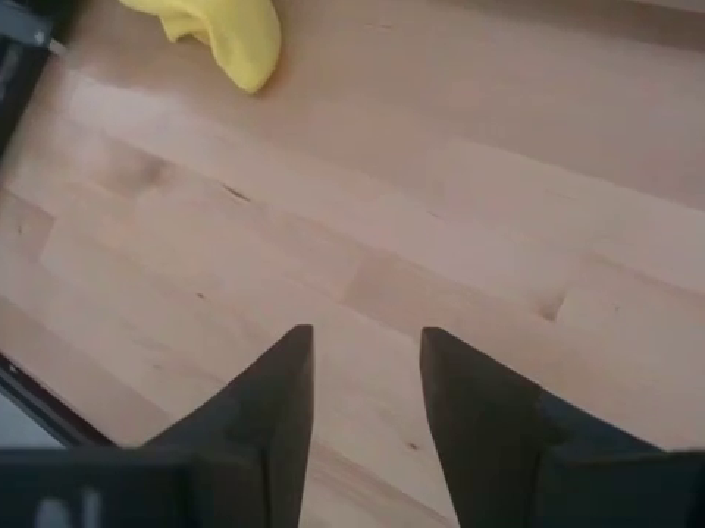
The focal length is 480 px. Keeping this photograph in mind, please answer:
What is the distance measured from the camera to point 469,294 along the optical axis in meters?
0.325

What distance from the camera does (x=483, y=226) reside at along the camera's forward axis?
0.329 meters

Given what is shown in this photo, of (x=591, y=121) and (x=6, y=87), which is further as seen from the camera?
(x=6, y=87)

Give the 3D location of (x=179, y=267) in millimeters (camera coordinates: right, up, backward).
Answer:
(-148, -3, -402)

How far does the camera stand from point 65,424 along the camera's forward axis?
40.8cm

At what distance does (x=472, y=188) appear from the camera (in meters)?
0.335

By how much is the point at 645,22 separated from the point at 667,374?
0.225 metres

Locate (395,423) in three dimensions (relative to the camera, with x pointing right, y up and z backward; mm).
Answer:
(29, -109, -326)

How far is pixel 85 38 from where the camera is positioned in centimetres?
48.4

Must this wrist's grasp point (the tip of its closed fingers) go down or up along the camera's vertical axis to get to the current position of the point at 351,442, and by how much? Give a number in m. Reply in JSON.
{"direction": "down", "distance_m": 0.106}

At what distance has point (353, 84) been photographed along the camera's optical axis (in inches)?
14.86

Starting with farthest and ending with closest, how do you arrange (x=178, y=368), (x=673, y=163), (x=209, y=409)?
(x=178, y=368) > (x=673, y=163) > (x=209, y=409)

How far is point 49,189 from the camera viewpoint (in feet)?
1.530

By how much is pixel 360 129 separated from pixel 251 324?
174 millimetres

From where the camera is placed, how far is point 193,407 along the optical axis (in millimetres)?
377

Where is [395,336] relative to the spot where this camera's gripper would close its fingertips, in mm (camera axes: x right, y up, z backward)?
(24, -32, -226)

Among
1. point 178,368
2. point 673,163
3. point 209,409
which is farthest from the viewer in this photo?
point 178,368

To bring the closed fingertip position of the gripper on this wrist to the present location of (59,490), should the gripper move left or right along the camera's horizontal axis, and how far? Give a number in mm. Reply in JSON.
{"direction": "left", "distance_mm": 27}

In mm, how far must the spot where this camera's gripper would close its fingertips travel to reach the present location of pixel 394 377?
231

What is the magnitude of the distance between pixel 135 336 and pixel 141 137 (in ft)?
0.612

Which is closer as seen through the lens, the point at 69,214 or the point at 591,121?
the point at 591,121

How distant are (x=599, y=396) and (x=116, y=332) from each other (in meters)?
0.379

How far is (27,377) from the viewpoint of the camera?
43.9 cm

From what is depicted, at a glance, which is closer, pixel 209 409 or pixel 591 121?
pixel 209 409

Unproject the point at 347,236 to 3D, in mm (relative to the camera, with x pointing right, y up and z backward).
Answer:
(-4, 20, -359)

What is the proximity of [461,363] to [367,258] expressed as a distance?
0.269 meters

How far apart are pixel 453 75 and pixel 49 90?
423mm
